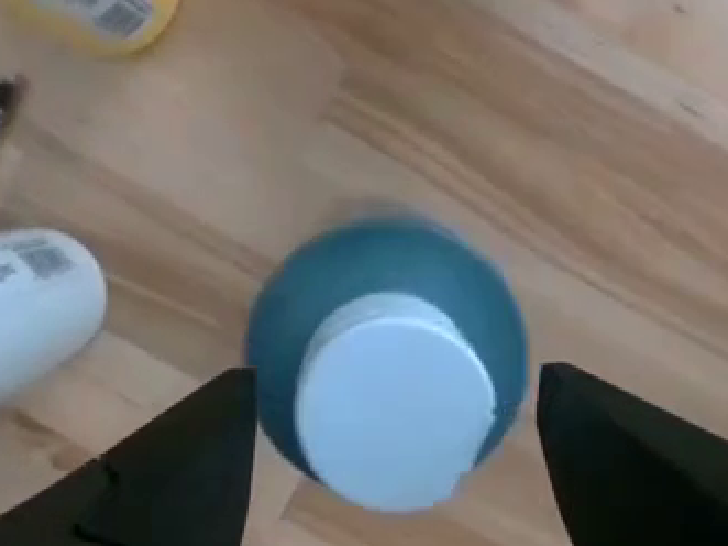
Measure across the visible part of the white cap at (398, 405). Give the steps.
True span ~ 2.6 cm
Endpoints: (303, 363), (482, 443)
Span in the image = sqrt((482 - 303)**2 + (443 - 363)**2) = 196 px
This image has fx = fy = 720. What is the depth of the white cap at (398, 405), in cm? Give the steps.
Depth = focal length * true span / span in the image = 720 * 2.6 / 196 = 9.6 cm
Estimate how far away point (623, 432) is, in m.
0.080
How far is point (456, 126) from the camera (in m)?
0.248
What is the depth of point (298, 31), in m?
0.245
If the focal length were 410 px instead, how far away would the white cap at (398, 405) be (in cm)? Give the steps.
Depth = focal length * true span / span in the image = 410 * 2.6 / 196 = 5.4 cm
